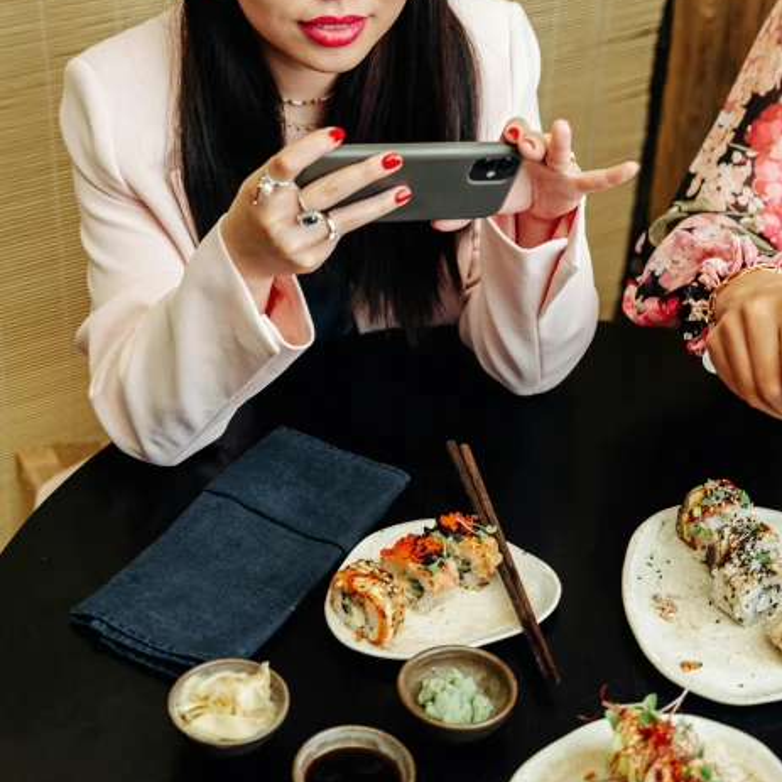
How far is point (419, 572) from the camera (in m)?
1.438
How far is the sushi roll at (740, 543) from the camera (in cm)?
148.6
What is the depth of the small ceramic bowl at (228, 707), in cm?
125.0
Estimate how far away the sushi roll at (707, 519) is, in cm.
153.5
